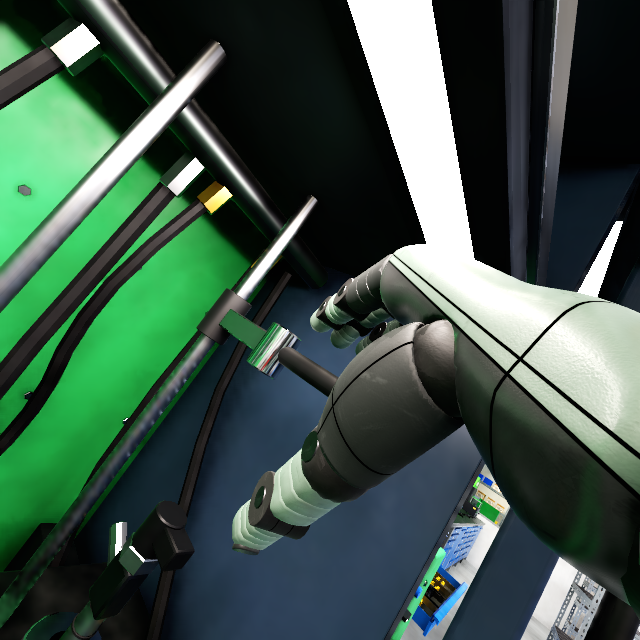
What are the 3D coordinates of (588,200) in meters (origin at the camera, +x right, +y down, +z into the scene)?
(0.313, -0.139, 0.379)

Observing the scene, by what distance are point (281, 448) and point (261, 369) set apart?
194 millimetres

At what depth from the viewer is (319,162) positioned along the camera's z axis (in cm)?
29.2

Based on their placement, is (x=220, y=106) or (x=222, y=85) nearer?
(x=222, y=85)

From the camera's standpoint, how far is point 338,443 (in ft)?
0.341

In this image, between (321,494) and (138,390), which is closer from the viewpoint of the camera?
(321,494)

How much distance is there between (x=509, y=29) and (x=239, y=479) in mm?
468

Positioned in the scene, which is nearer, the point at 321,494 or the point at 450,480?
the point at 321,494

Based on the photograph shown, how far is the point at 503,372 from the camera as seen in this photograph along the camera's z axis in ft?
0.227

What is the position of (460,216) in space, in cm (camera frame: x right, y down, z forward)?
(10.3, -7.6, 23.8)

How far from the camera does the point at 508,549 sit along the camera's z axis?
258 mm

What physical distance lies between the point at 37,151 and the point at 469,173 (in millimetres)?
407

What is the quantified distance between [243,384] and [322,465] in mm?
403

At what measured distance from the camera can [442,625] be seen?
340.7 cm

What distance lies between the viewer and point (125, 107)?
364 millimetres

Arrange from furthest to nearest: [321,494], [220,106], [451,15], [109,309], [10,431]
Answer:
[109,309], [10,431], [220,106], [451,15], [321,494]

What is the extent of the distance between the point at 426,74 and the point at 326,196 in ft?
0.582

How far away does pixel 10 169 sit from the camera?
320 mm

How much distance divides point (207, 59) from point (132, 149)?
0.087 metres

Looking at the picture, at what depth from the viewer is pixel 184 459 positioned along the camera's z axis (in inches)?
18.74

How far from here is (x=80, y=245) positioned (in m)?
0.380

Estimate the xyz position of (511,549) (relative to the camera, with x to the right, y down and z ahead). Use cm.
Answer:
(15.1, 18.1, 25.7)

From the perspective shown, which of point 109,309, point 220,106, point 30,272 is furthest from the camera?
point 109,309
